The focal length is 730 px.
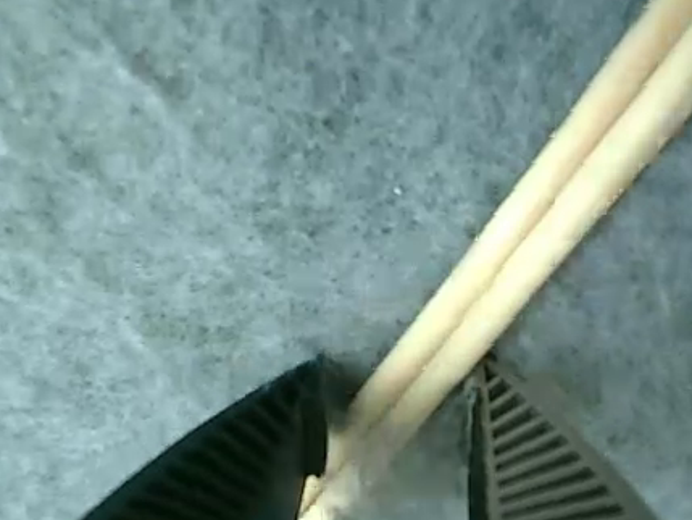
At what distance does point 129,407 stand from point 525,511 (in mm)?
69

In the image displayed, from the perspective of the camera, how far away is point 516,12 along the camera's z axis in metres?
0.089

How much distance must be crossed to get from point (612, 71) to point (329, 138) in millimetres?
38

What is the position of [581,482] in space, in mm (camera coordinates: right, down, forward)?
(29, 27, 91)

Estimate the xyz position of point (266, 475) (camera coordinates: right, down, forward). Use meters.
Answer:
(-0.011, 0.030, 0.101)

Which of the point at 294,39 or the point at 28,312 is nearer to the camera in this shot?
the point at 294,39

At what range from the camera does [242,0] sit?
87mm

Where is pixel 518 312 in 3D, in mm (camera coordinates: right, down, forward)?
(27, 8, 114)

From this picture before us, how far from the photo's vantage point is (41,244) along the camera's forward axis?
105 millimetres

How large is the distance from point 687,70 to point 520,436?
5.3cm

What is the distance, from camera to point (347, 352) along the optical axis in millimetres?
119

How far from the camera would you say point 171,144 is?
0.319 feet

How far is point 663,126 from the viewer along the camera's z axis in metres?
0.096

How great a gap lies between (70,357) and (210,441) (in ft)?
0.104

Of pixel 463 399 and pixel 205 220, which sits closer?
pixel 205 220

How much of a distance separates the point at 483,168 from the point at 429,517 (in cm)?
7.7

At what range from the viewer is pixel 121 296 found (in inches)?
4.37

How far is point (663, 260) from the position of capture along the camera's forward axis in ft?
0.365

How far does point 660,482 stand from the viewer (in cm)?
13.9

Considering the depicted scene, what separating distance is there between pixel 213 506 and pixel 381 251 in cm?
4.2
